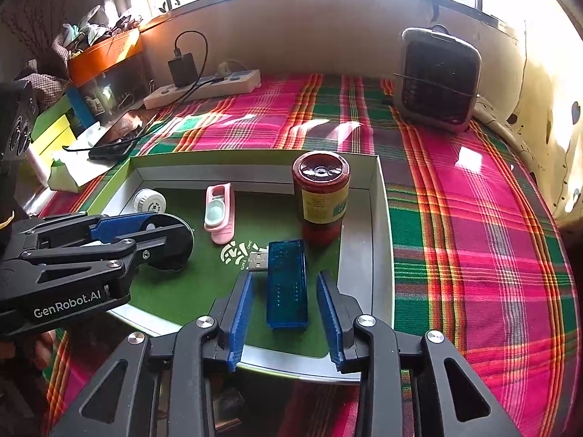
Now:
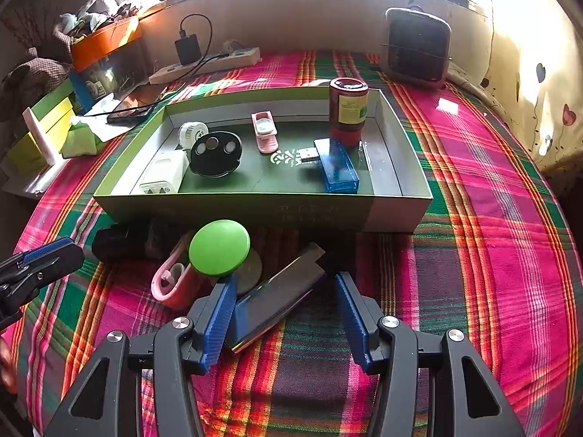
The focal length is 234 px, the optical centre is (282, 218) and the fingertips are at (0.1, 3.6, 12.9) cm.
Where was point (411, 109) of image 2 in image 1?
[422, 168]
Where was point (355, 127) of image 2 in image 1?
[327, 225]
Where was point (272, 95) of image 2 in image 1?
[240, 157]
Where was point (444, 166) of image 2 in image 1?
[445, 273]
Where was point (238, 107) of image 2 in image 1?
[202, 169]
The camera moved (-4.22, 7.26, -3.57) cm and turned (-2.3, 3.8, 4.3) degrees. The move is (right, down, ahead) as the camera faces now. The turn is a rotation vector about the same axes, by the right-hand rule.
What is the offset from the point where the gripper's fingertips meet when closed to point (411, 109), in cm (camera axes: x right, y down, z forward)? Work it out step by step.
Same point in image 1: (422, 168)
Lens distortion: too large to triangulate
Estimated depth ≈ 24.2 cm
Right of the camera ≈ 16.5 cm
Down from the camera ≈ -14.0 cm
Offset = (right, down, depth) − fingertips = (16.5, -14.0, 24.2) − (0.1, 3.6, 12.9) = (16.4, -17.6, 11.3) cm
Is that point where the fingertips would close? no
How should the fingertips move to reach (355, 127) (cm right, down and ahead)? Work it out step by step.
Same point in image 1: (327, 225)
Lens distortion: too large to triangulate
Estimated depth ≈ 17.6 cm
Right of the camera ≈ 6.1 cm
Down from the camera ≈ -7.5 cm
Offset = (right, down, depth) − fingertips = (6.1, -7.5, 17.6) − (0.1, 3.6, 12.9) = (6.0, -11.1, 4.7) cm
Is that point where the fingertips would close? no
